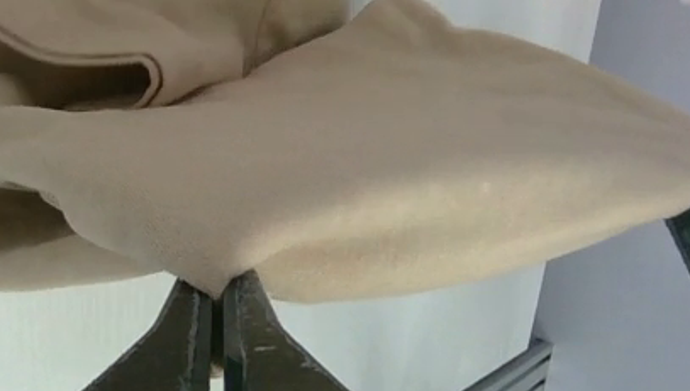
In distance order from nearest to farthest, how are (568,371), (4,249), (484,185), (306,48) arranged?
(484,185) < (4,249) < (306,48) < (568,371)

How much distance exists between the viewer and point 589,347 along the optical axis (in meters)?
0.840

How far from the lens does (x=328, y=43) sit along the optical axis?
1.129ft

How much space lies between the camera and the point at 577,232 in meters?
0.206

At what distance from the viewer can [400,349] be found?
0.569 meters

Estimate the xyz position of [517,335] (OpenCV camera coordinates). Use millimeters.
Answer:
(167, 139, 764)

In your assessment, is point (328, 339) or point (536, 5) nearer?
point (328, 339)

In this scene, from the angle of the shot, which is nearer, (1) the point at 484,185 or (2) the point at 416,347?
(1) the point at 484,185

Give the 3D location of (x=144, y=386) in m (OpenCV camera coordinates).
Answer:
(-0.023, 0.022, 0.081)

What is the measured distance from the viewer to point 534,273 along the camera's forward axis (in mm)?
753

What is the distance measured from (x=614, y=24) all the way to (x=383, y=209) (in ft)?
2.257

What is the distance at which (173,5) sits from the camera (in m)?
0.303

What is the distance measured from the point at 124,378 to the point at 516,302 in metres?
0.681

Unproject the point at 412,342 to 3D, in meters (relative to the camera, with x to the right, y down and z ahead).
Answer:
(0.049, 0.113, 0.580)

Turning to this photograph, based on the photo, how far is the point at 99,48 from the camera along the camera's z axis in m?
0.255

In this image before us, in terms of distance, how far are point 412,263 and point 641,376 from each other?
2.383 ft

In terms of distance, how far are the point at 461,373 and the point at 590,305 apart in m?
0.225

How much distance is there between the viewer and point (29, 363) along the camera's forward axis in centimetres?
29.8

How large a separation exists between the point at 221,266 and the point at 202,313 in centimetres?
1.6

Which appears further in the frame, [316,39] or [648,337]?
[648,337]

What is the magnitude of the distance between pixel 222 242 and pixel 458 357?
562mm

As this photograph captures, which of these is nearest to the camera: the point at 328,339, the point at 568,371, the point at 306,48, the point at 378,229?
the point at 378,229

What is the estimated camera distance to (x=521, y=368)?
789 mm
